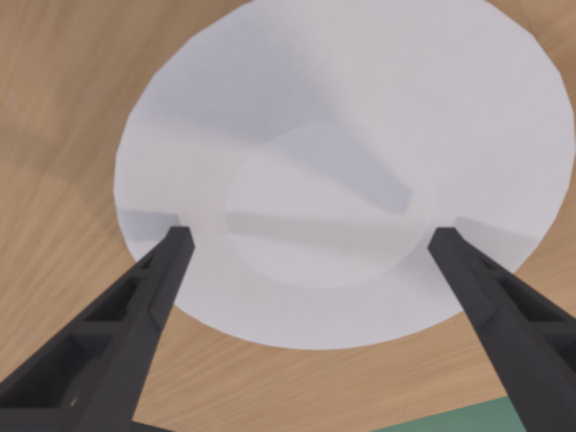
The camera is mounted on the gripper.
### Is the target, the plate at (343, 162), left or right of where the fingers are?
right

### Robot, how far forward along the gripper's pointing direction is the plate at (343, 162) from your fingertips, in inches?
about 0.5 inches

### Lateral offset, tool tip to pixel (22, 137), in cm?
left by 10.2 centimetres

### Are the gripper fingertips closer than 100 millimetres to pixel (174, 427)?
no

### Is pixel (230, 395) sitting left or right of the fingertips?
left

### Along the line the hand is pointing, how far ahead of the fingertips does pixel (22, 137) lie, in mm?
about 16 millimetres

